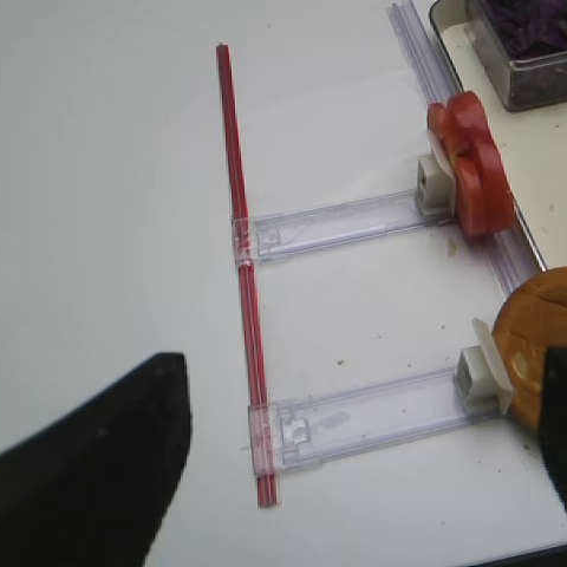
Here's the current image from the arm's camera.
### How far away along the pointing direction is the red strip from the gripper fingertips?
21.8 centimetres

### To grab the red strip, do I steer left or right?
Left

